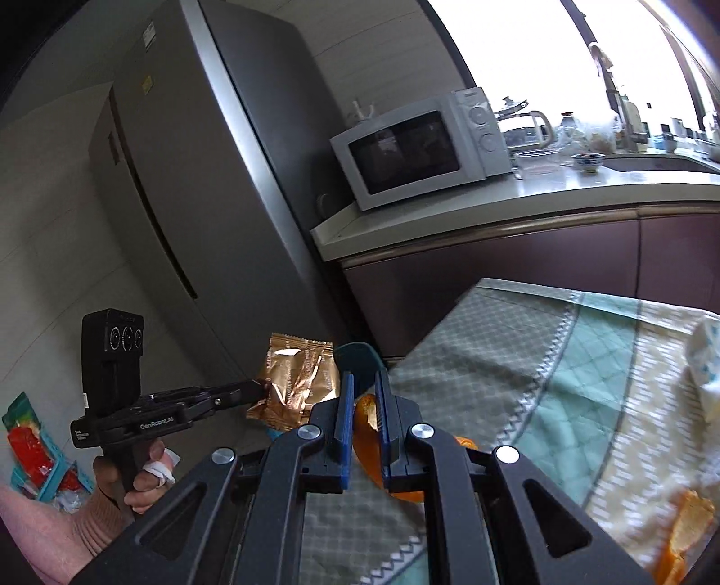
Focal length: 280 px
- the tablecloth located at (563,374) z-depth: 20 centimeters.
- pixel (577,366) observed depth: 20 centimeters.
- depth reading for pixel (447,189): 66 centimeters.
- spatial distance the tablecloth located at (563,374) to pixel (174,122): 88 centimeters.
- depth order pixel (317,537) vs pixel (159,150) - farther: Pixel (159,150).
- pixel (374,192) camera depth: 71 centimeters.
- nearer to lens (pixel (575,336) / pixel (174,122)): Pixel (575,336).
